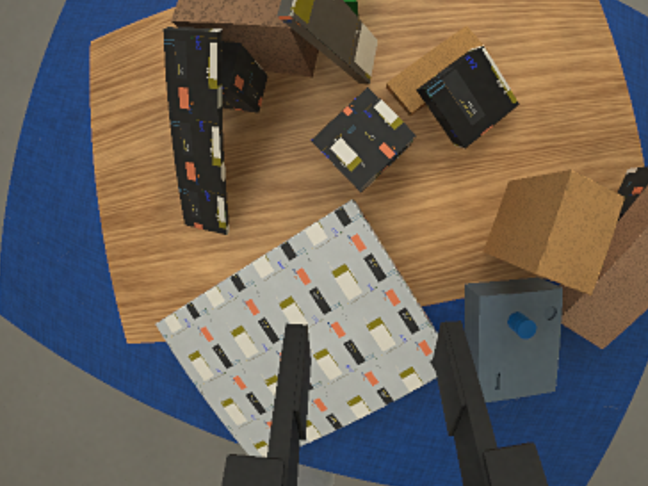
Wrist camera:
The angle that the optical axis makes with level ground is 81 deg.
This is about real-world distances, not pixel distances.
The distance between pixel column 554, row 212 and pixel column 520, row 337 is 4.7 inches.
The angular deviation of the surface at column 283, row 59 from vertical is 0 deg.
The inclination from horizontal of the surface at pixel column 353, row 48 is 68 deg.
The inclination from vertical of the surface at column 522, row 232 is 0 deg.
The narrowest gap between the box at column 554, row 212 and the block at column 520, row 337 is 0.5 inches.
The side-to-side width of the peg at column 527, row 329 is 0.7 inches.
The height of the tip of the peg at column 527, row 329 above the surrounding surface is 1.1 inches.
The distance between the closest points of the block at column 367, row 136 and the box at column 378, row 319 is 0.4 inches.
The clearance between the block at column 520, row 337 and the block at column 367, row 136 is 5.7 inches.
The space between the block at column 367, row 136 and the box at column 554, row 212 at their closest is 4.5 inches.
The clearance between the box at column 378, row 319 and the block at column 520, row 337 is 0.7 inches.
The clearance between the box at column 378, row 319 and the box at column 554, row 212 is 3.4 inches.
